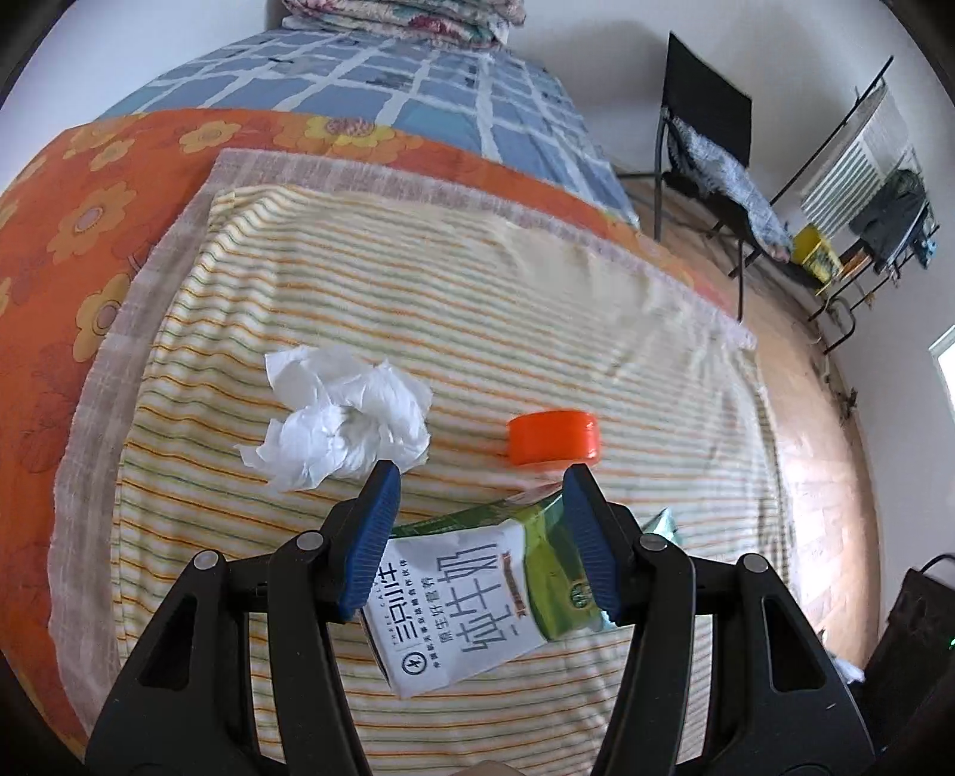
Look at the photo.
If you sort the orange cap located at (561,437) and the white tissue by x ascending, which is at index 0, the white tissue or the orange cap located at (561,437)? -> the white tissue
Would it be false to say the white tissue is to the left of the orange cap located at (561,437) from the camera's view? -> no
